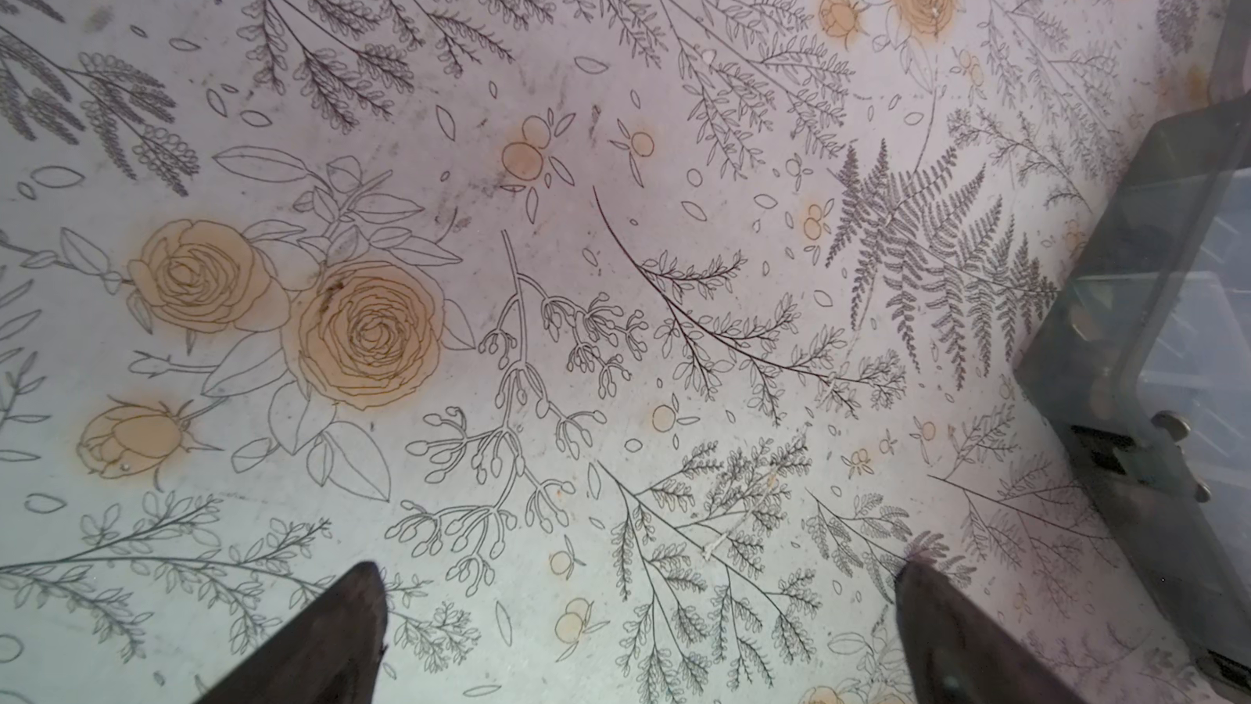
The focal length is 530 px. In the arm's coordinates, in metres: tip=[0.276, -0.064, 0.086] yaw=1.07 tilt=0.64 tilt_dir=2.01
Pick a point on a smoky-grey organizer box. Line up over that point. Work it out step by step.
Smoky-grey organizer box: at (1200, 371)
Where the gripper would land: (536, 472)
Offset right in the image ≈ 0.312 m
Offset up in the image ≈ 0.021 m
Image right, in the arm's axes = (cos(yaw), sin(yaw)) = (cos(1.07), sin(1.07)) = (0.480, 0.877)
Image up, in the arm's axes = (-sin(yaw), cos(yaw)) = (-0.877, 0.480)
Move = offset right · image right + offset up · image up = 0.312 · (0.480, 0.877) + 0.021 · (-0.877, 0.480) = (0.131, 0.284) m
Goal = tip + move = (0.276, -0.064) + (0.131, 0.284) = (0.407, 0.220) m
Length of the move = √(0.131² + 0.284²) = 0.313 m
Already lined up (within 0.02 m)? 0.313 ≥ 0.02, so no
